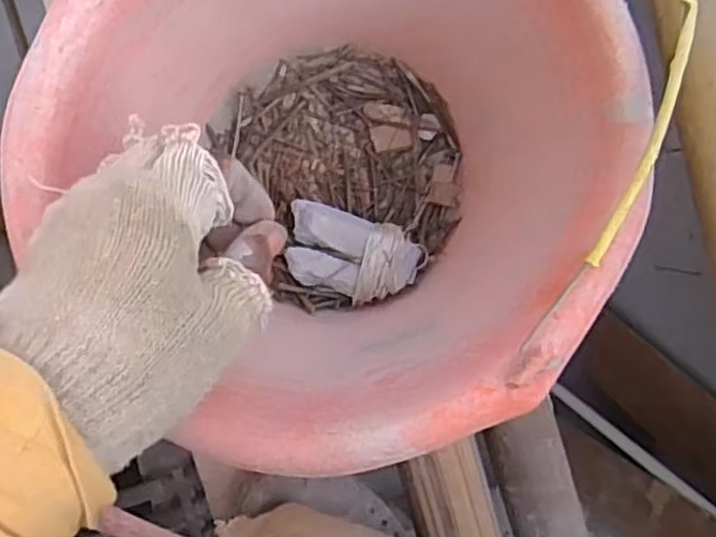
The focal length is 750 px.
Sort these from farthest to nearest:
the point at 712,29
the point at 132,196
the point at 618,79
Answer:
the point at 712,29, the point at 618,79, the point at 132,196

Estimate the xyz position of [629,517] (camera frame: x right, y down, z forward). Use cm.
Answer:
(65.3, 59.7, 181.8)

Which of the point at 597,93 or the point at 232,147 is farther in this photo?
the point at 232,147

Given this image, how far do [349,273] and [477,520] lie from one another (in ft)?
0.707

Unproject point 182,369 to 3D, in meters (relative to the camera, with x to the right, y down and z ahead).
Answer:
(-0.062, 0.036, 0.264)

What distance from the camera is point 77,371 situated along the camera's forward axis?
24.7 cm

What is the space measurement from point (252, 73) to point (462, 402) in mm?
285

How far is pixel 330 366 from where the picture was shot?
0.427 m

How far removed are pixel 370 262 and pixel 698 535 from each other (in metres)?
1.450

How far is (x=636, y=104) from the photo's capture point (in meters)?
0.344

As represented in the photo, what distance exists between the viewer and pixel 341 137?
0.518 metres

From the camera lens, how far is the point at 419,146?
20.52 inches

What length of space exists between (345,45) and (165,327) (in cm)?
31.9

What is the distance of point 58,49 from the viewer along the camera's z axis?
12.82 inches

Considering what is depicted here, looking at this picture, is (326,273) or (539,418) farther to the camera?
(539,418)

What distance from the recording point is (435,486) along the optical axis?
55.0cm

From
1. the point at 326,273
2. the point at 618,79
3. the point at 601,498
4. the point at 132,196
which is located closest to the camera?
the point at 132,196

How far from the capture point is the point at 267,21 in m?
0.459

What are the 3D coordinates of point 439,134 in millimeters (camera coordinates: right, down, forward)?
(58, -95, 523)

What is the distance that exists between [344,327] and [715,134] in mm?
328

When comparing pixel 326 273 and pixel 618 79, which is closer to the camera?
pixel 618 79

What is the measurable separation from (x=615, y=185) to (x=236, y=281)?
179 mm

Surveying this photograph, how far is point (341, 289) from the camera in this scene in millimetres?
499
